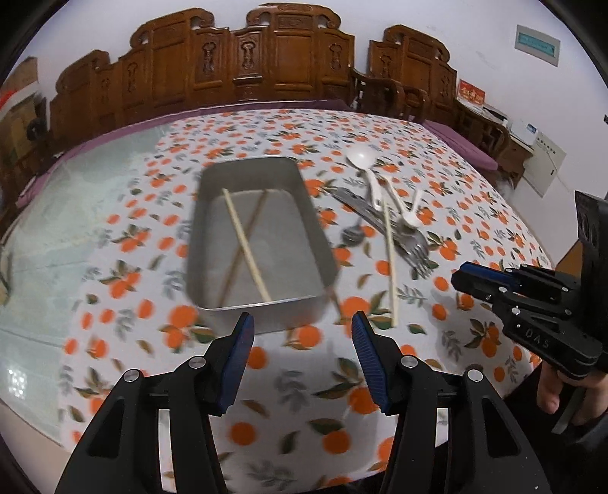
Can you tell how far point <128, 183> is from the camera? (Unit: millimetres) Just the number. 332
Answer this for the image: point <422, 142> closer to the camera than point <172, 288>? no
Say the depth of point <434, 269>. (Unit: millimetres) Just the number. 257
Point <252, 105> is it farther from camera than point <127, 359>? yes
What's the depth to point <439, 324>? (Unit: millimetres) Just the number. 211
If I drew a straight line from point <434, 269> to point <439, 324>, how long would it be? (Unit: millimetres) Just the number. 75
